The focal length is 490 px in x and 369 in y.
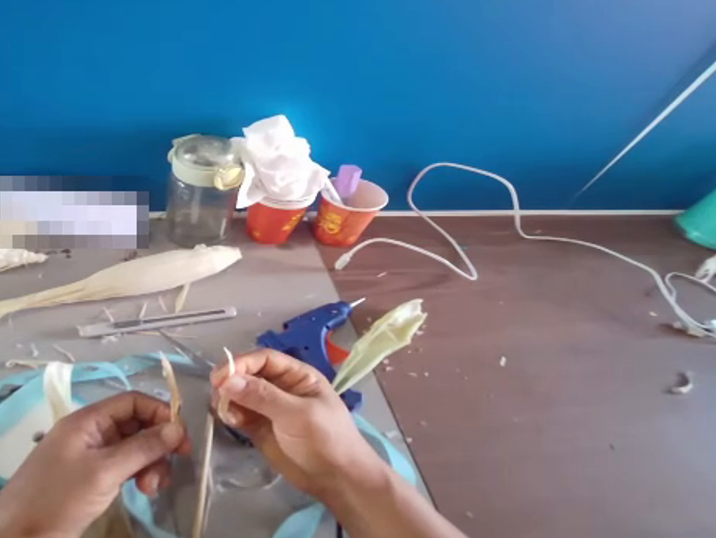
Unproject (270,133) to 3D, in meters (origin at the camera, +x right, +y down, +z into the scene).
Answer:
(-0.078, -0.163, 0.428)

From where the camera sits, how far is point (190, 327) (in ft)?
1.46

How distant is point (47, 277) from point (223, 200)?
7.82 inches

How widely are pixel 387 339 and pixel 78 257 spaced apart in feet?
1.05

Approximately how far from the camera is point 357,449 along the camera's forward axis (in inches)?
12.72

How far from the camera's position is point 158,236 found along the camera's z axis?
527 mm

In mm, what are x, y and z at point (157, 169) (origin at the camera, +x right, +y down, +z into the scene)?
(-218, -143, 499)

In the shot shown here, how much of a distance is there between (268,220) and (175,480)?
0.31 metres

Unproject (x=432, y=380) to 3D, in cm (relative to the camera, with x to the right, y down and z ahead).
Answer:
(5.9, 12.6, 48.7)

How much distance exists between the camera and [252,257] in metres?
0.54

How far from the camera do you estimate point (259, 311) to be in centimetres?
48.1

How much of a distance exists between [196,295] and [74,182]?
210 mm

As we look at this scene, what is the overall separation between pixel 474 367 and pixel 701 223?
0.50 meters

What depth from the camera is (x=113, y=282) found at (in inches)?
16.98

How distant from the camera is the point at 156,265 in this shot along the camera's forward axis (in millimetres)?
455

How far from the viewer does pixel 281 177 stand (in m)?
0.46

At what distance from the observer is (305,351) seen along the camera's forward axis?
1.455 feet

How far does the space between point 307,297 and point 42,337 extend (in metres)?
0.25

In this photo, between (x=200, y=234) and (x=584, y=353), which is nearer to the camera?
(x=200, y=234)
